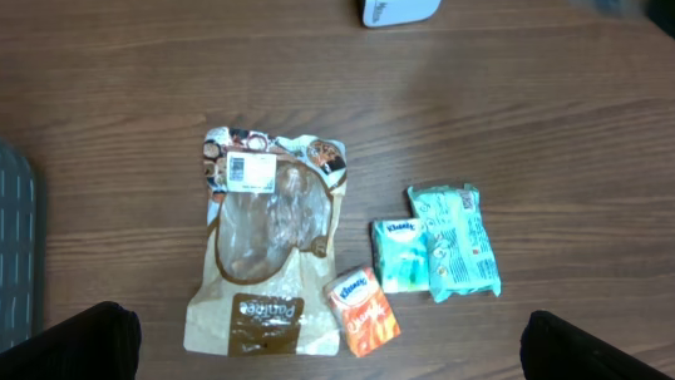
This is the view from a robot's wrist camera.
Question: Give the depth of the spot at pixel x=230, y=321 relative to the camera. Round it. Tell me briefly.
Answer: The estimated depth of the spot at pixel x=230, y=321 from the camera is 40 centimeters.

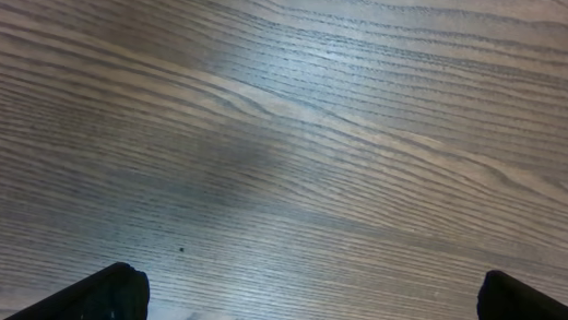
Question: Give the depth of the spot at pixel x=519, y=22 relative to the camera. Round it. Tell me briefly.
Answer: The estimated depth of the spot at pixel x=519, y=22 from the camera is 24 centimeters.

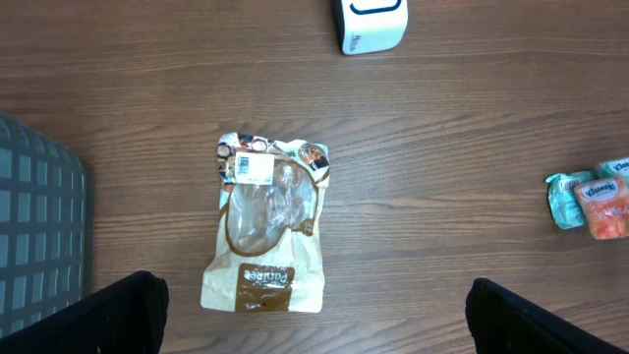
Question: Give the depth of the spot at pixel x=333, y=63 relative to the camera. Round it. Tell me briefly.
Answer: The estimated depth of the spot at pixel x=333, y=63 from the camera is 47 centimeters.

